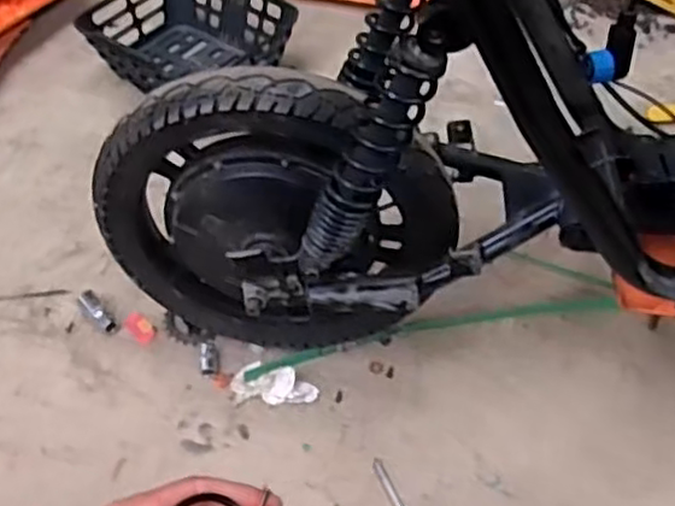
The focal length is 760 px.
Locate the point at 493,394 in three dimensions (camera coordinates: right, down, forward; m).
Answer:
(0.180, 0.165, 0.914)

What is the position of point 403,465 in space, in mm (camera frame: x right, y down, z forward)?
(71, 236, 863)

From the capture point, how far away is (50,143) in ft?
3.868

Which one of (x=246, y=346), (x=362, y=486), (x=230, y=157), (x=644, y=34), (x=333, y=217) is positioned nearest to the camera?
(x=333, y=217)

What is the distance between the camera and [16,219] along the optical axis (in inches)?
43.12

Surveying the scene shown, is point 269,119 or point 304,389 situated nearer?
point 269,119

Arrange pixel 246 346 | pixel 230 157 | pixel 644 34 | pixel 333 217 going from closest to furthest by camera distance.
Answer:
pixel 333 217 < pixel 230 157 < pixel 246 346 < pixel 644 34

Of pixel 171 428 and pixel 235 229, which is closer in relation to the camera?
pixel 235 229

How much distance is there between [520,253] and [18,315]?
681mm

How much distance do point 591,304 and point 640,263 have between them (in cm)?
33.7

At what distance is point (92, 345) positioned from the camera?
0.957m

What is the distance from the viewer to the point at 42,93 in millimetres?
1257

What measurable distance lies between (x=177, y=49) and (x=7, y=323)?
0.612 metres

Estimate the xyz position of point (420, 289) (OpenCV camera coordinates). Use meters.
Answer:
(0.074, 0.033, 0.703)

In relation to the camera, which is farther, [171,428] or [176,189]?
[171,428]

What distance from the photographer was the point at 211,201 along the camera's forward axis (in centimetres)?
76.2

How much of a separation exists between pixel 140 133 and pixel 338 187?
0.208 meters

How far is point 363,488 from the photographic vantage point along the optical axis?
841mm

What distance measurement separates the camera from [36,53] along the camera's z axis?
1.343 meters

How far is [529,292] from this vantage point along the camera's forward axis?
997 millimetres

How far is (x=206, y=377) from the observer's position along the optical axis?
3.006ft

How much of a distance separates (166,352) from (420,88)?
52.4 centimetres

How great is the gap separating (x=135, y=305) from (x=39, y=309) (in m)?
0.136
